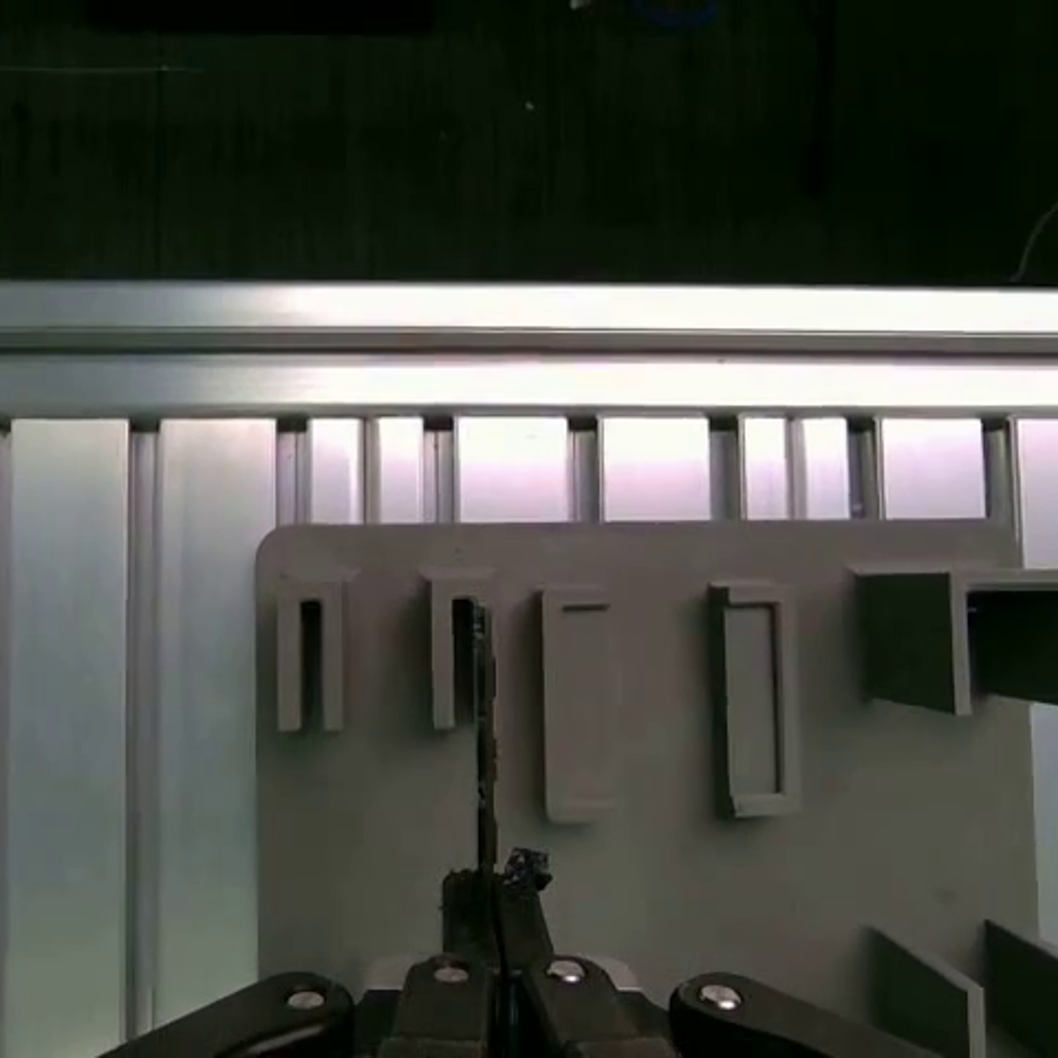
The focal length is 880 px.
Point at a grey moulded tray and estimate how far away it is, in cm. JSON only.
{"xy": [765, 732], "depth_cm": 22.1}
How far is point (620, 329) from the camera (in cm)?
24.1
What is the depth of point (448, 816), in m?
0.226
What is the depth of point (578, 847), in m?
0.227
